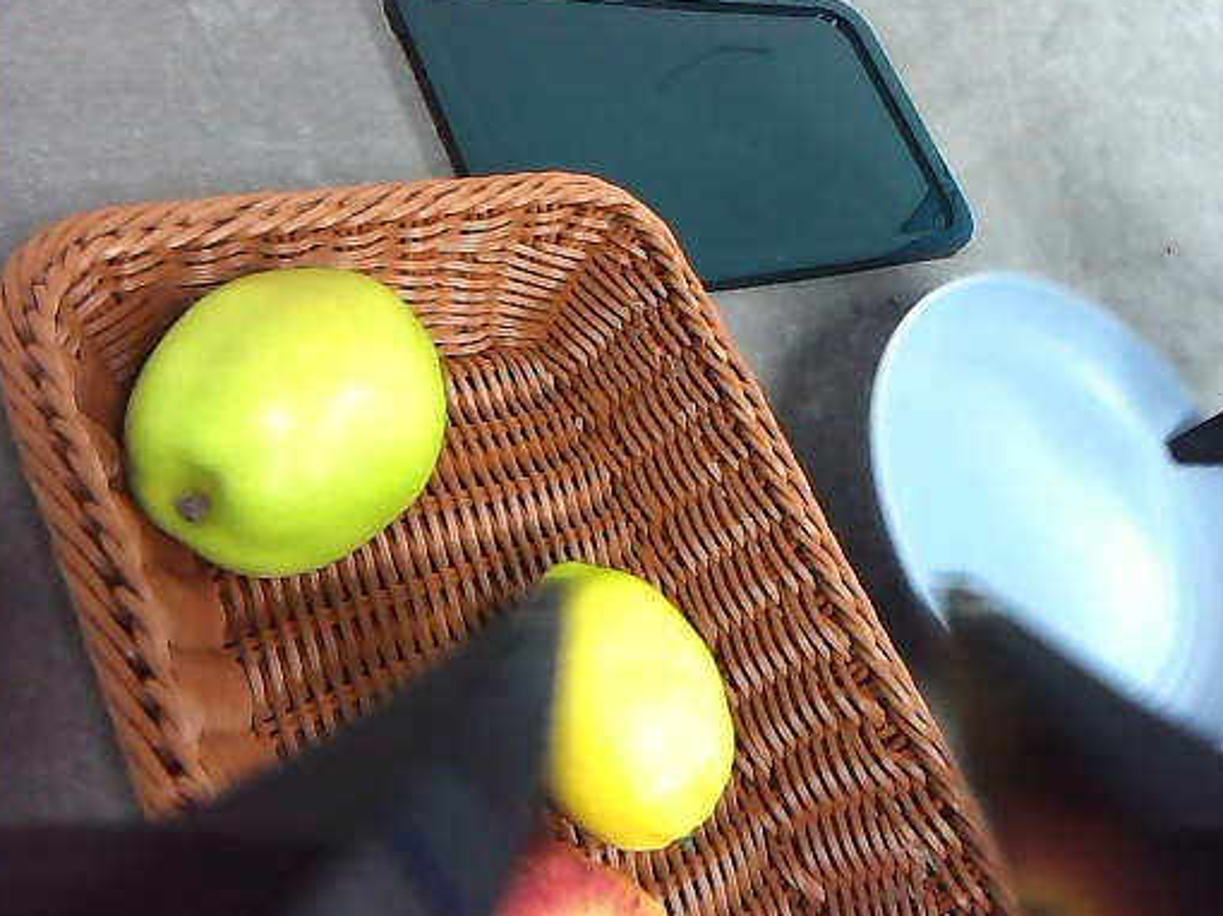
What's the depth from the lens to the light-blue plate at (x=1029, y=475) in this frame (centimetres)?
49.6 cm.

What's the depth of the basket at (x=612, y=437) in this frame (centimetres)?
37.3 cm.

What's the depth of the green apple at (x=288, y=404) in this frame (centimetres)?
25.3 cm.

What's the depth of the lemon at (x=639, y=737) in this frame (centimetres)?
27.6 cm.

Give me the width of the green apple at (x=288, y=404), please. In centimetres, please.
Maybe 7.8 cm.

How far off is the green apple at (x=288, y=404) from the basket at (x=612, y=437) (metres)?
Roughly 0.134 m in a straight line.

